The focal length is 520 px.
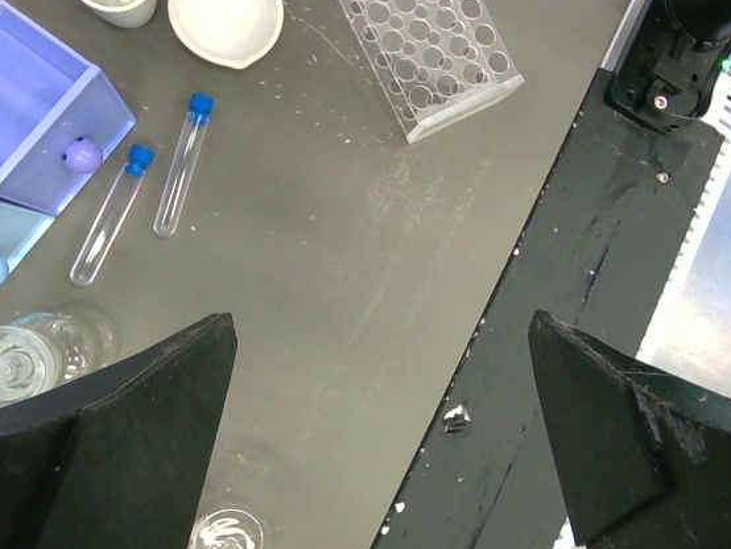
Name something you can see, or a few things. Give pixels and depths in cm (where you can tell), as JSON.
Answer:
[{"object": "tubes", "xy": [182, 161], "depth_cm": 31.6}, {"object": "small clear dish", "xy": [224, 543]}, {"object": "black rail", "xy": [608, 335]}]

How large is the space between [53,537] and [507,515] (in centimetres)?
33.2

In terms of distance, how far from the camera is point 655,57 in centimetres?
36.1

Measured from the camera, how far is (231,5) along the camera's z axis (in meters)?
0.307

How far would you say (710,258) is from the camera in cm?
37.8

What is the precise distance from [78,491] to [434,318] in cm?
28.1

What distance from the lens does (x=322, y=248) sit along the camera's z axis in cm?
33.1

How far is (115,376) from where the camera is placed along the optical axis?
0.321ft

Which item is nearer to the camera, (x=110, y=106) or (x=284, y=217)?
(x=110, y=106)

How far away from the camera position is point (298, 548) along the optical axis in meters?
0.326

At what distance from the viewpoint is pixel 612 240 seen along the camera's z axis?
36.4 cm

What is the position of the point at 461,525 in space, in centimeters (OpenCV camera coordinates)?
(6.3, 16.6, 34.2)

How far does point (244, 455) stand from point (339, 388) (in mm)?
71

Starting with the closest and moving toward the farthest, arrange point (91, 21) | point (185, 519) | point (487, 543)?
point (185, 519)
point (91, 21)
point (487, 543)

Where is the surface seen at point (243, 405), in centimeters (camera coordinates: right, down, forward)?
(-7.5, 8.1, 32.1)

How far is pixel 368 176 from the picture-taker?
33.6 cm

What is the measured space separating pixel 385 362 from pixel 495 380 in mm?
77

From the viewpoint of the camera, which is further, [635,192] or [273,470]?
[635,192]
